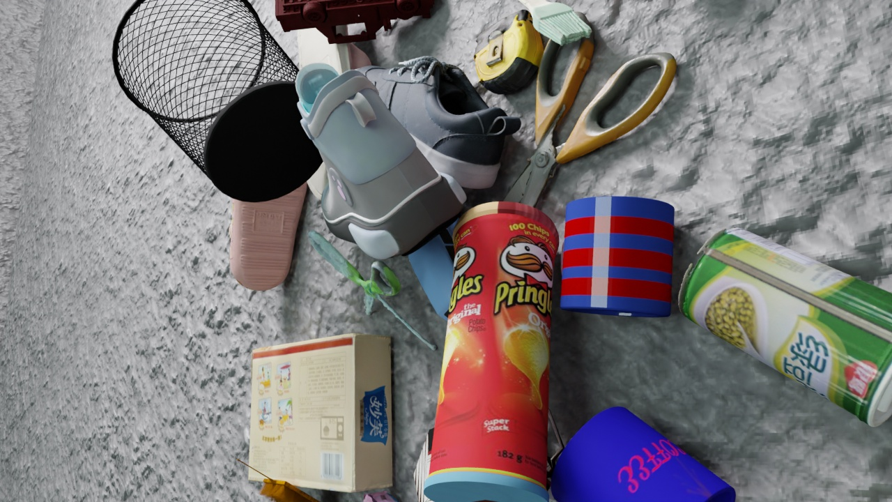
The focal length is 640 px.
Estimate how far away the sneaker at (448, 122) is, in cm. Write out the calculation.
Edge pixels: (360, 68), (495, 180)
True span across the line of sight ≈ 17.0 cm
Span in pixels = √((495 − 360)² + (180 − 68)²) = 175 px
Distance from the camera = focal length × true span / span in pixels = 640 × 17.0 / 175 = 62.2 cm
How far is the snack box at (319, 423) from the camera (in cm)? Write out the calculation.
Edge pixels: (320, 338), (320, 490)
True span across the line of sight ≈ 16.8 cm
Span in pixels = 490 − 338 = 152 px
Distance from the camera = focal length × true span / span in pixels = 640 × 16.8 / 152 = 70.7 cm
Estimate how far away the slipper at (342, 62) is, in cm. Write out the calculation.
Edge pixels: (304, 29), (319, 198)
True span across the line of sight ≈ 20.4 cm
Span in pixels = √((319 − 304)² + (198 − 29)²) = 170 px
Distance from the camera = focal length × true span / span in pixels = 640 × 20.4 / 170 = 76.8 cm
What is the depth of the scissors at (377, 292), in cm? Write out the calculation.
Edge pixels: (308, 233), (436, 348)
True span across the line of sight ≈ 16.9 cm
Span in pixels = √((436 − 308)² + (348 − 233)²) = 172 px
Distance from the camera = focal length × true span / span in pixels = 640 × 16.9 / 172 = 62.9 cm
